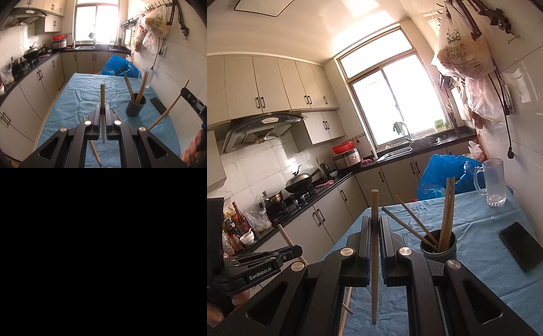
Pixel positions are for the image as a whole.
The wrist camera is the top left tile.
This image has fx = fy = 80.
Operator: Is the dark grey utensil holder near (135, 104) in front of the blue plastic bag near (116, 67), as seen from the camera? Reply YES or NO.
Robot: YES
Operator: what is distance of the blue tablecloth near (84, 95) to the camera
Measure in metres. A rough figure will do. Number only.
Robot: 0.47
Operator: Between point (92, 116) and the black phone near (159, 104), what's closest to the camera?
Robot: point (92, 116)
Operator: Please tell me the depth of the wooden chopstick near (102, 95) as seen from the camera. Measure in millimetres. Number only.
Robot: 105
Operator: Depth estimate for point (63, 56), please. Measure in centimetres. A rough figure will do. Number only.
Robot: 145
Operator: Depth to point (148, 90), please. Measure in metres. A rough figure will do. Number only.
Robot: 0.57
